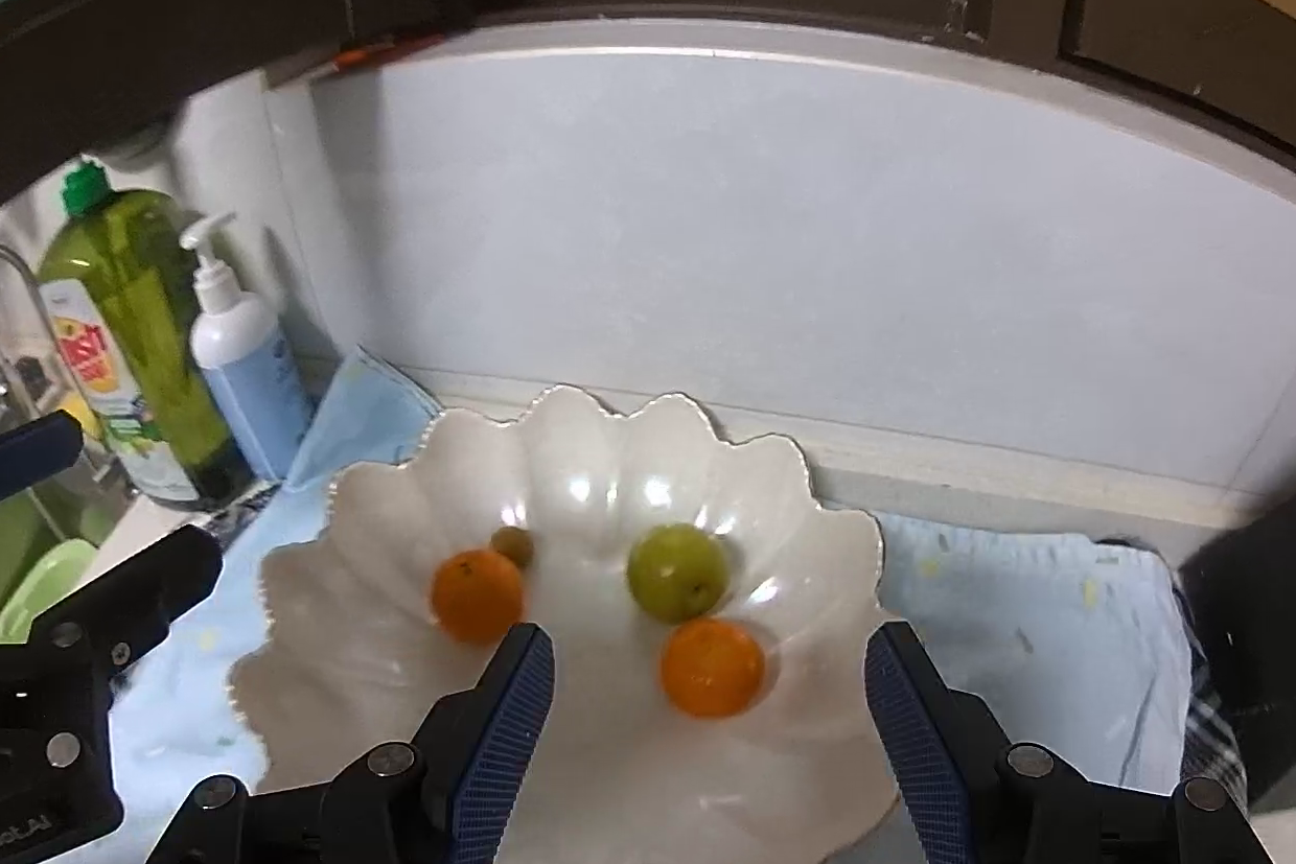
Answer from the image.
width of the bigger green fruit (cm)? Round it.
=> About 5cm.
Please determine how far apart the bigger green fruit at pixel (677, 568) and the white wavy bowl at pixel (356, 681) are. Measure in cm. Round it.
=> 17cm
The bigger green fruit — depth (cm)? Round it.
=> It's 29cm away.
